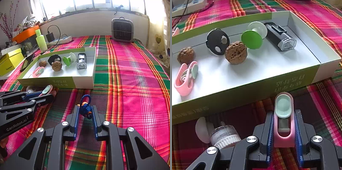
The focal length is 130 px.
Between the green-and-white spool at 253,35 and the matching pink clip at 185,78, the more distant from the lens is the green-and-white spool.
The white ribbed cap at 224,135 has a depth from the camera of 10.1 centimeters.
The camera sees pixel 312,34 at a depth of 17.4 centimeters.
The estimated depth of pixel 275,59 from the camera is 18.2 centimeters.
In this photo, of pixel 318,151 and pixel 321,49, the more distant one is pixel 321,49.
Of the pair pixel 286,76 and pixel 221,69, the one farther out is pixel 221,69.
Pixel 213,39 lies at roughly 17.9 centimeters from the camera.
